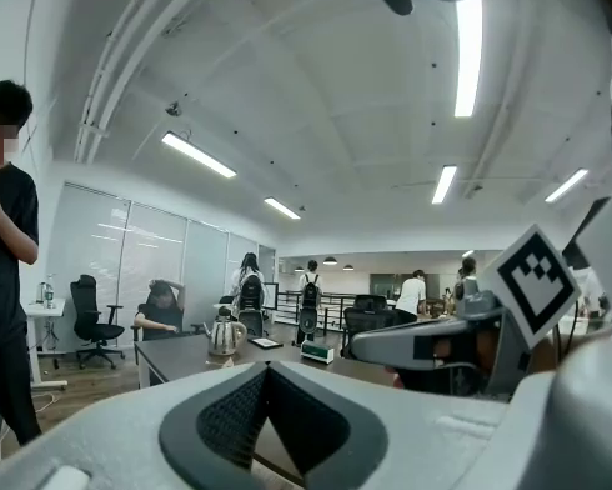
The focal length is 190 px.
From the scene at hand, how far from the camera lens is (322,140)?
347.8 cm

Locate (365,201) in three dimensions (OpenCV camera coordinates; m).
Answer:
(1.609, -1.174, 5.136)

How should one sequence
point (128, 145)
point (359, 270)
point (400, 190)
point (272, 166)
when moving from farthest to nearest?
point (359, 270)
point (400, 190)
point (272, 166)
point (128, 145)

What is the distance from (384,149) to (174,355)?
4409 millimetres

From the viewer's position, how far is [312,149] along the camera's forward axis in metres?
3.699

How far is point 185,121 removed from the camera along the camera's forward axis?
2396mm

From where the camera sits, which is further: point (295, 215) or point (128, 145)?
point (295, 215)

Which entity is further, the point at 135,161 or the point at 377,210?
the point at 377,210

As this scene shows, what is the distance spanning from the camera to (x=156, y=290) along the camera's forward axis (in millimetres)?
1585

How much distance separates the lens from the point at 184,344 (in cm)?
88.0

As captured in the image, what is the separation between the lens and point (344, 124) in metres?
3.097

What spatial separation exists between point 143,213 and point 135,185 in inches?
19.51

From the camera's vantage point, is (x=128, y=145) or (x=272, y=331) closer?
(x=128, y=145)

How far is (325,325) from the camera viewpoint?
464.1 cm

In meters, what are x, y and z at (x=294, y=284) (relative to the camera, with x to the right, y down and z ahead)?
(-0.338, 1.167, 5.514)

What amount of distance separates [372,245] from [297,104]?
11.691ft

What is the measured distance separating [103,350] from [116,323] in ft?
1.752

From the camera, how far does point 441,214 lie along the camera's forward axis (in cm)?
427.5

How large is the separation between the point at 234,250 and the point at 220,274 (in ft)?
2.397

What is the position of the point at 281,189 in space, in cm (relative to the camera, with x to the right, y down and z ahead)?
(-60.4, -145.6, 484.7)

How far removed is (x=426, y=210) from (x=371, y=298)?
3.798m

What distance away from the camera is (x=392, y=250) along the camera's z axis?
15.160 feet

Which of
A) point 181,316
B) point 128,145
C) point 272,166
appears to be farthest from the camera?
point 272,166
